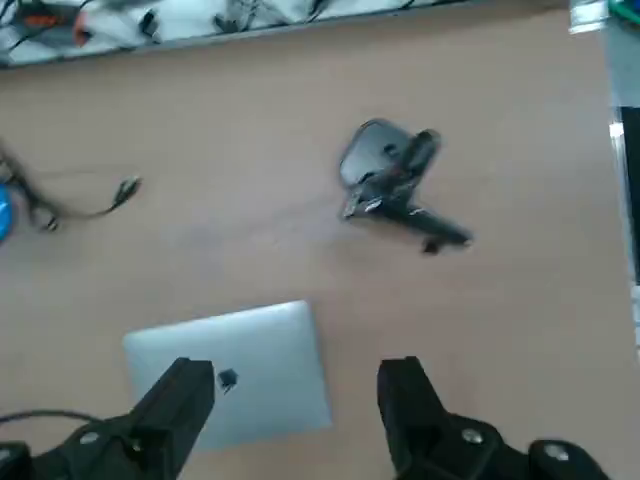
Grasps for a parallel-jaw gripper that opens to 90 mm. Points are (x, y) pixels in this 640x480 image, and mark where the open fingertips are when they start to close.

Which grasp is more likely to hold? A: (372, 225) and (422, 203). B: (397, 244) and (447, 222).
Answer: A

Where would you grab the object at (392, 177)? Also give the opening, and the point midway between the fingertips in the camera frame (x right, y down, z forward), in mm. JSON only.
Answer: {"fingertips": [[367, 224], [422, 199]], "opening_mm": 87, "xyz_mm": [102, -46, 555]}

